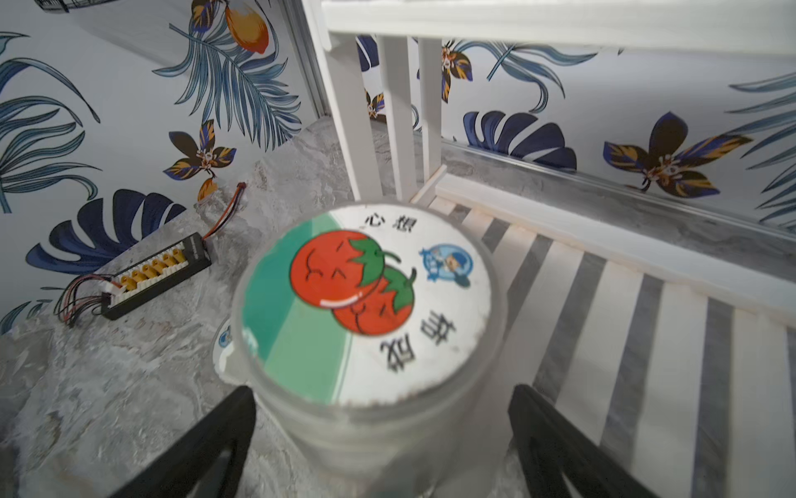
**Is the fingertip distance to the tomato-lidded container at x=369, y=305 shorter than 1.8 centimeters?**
no

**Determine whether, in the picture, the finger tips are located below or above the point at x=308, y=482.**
above

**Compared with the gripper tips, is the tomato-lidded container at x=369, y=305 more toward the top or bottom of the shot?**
top

